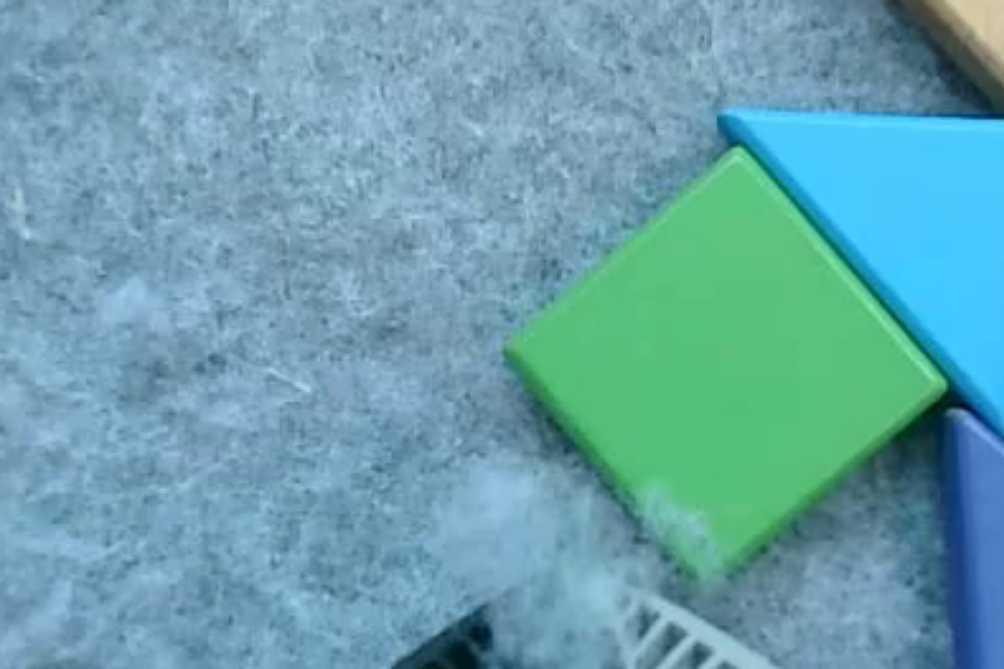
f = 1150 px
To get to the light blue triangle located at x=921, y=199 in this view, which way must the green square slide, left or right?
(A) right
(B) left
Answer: (A)
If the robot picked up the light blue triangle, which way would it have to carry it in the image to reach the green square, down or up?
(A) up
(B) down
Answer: (B)
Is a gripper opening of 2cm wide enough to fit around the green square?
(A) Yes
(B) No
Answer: (B)
